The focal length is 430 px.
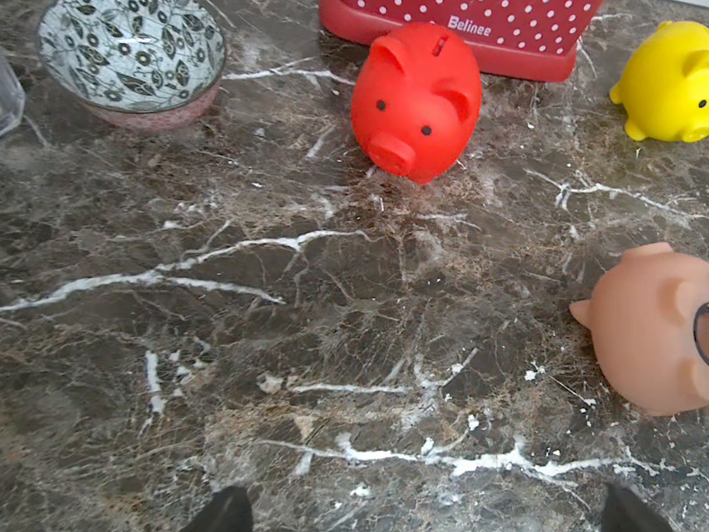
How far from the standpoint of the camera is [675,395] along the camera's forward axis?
266 mm

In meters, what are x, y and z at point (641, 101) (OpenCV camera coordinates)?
(0.313, -0.169, 0.427)

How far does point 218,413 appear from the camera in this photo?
30.3 centimetres

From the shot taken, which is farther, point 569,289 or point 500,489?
point 569,289

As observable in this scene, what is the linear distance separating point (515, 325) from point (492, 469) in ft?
0.358

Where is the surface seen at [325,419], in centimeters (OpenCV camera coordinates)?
(-1.7, 10.0, 30.8)

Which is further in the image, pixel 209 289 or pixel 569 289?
pixel 569 289

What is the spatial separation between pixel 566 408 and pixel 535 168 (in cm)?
22.3

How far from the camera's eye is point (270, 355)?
0.321 meters

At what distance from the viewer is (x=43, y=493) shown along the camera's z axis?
0.279m

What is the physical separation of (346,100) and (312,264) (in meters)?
0.164

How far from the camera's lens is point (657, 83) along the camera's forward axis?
0.405m

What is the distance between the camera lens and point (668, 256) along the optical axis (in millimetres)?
288

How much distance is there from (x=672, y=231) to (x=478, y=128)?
0.234 metres

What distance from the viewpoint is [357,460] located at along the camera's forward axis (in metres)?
0.300

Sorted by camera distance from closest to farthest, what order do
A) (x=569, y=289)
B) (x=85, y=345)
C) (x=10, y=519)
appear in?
(x=10, y=519) → (x=85, y=345) → (x=569, y=289)

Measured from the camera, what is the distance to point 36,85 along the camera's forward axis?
38.1 centimetres

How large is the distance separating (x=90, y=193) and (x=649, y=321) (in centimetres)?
41.0

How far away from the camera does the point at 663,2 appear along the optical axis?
1.893 ft

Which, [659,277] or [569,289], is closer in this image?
[659,277]

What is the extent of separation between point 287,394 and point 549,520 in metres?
0.209

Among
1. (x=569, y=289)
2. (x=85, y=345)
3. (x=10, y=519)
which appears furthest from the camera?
(x=569, y=289)

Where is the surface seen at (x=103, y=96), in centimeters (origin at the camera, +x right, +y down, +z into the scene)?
(-18.4, -12.0, 36.3)
